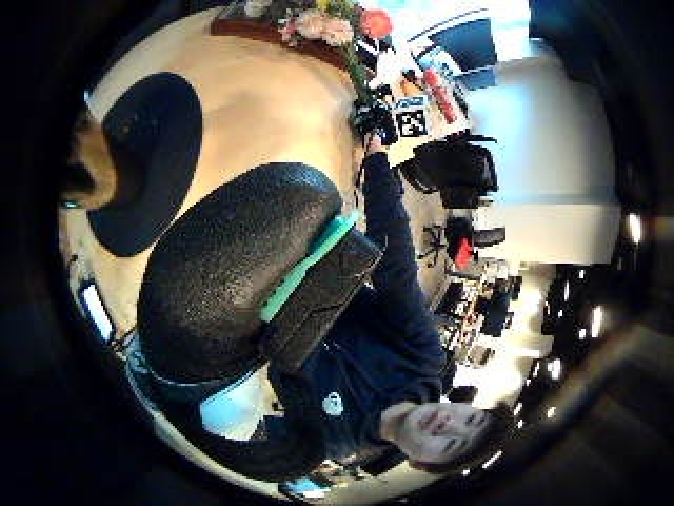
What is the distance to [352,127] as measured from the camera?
394 mm
